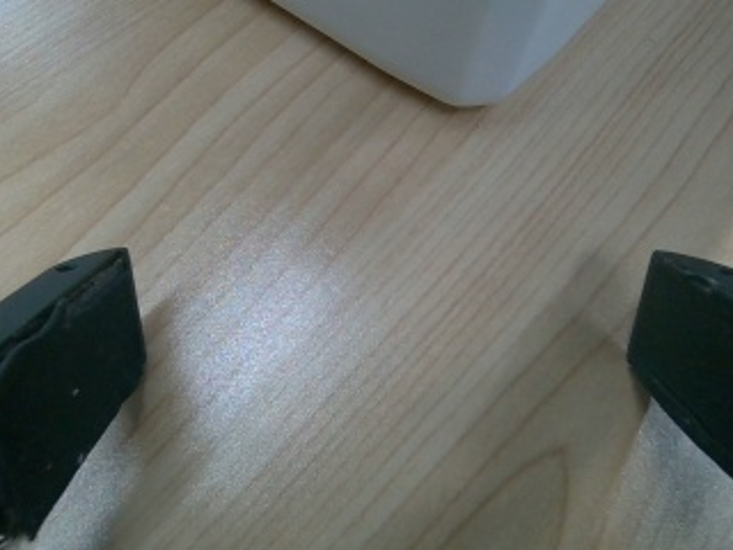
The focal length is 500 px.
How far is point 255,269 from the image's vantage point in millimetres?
106

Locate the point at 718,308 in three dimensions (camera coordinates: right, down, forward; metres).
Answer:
(0.049, 0.005, 0.070)

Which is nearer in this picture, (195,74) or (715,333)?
(715,333)

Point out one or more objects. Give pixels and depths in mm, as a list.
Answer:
- white box [454, 44]: 101 mm

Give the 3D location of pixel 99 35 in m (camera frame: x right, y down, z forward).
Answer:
(-0.071, -0.064, 0.130)

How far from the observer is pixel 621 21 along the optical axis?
0.14m

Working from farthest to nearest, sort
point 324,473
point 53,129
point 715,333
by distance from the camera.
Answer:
point 53,129 > point 324,473 > point 715,333

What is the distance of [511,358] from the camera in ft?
0.33

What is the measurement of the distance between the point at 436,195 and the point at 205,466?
74 mm

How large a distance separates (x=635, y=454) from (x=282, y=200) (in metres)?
0.09

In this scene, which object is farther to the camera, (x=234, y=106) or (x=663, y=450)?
(x=234, y=106)

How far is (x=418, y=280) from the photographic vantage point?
0.349ft

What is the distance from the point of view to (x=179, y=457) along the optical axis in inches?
3.59

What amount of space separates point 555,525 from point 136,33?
0.15 metres

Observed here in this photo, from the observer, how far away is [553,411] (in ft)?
0.32

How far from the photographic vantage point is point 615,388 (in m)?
0.10

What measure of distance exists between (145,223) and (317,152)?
4.2cm

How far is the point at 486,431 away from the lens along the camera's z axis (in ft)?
0.31
